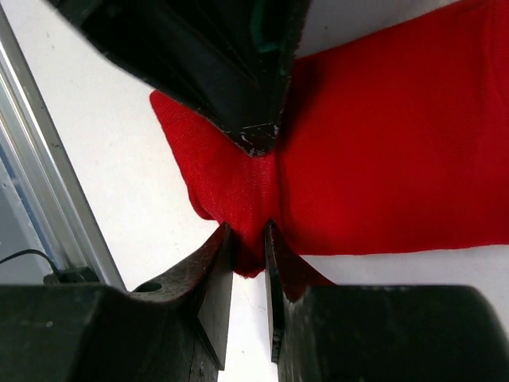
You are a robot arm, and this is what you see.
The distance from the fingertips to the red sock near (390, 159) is 0.069 m.
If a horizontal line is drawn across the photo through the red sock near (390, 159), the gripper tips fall below it.
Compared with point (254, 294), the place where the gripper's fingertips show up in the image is higher.
